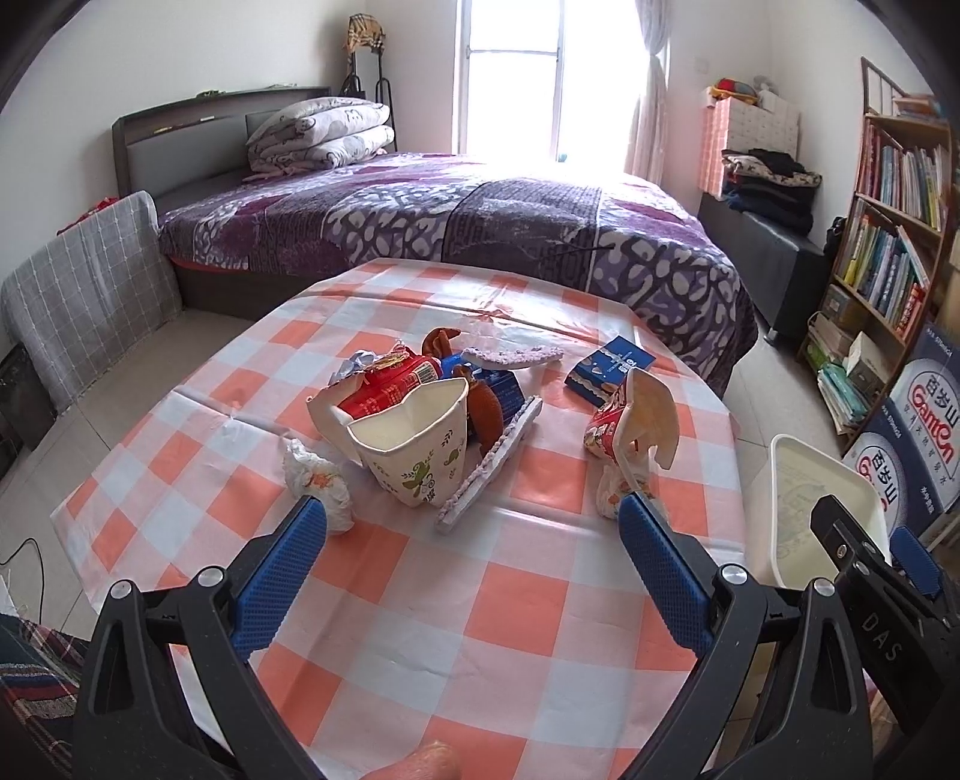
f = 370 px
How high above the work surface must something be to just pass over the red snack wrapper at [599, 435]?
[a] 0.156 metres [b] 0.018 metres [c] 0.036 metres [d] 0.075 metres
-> d
